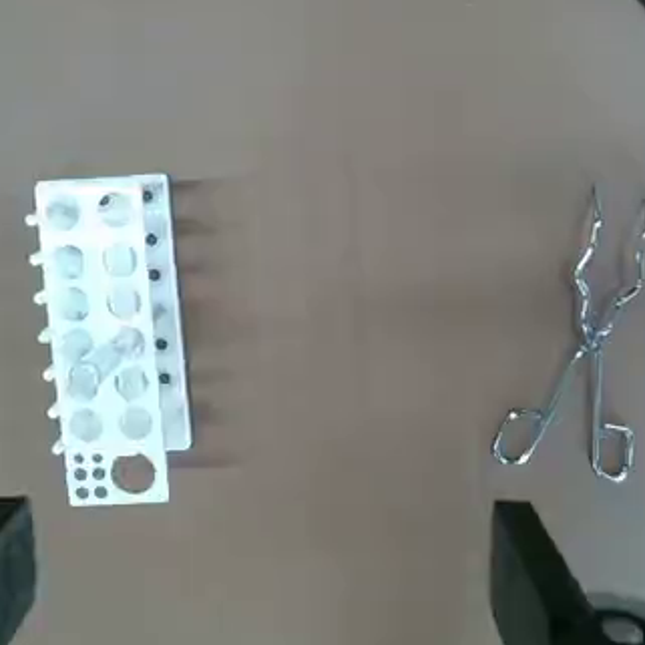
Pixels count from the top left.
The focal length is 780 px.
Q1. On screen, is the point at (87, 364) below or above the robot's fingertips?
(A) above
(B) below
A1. A

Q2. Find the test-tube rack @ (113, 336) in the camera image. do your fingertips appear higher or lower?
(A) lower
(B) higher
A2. A

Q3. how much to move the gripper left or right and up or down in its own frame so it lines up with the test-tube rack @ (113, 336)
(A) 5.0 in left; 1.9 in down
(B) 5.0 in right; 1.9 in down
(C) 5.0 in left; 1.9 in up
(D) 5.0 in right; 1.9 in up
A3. A

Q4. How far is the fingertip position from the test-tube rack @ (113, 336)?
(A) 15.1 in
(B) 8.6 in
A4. A

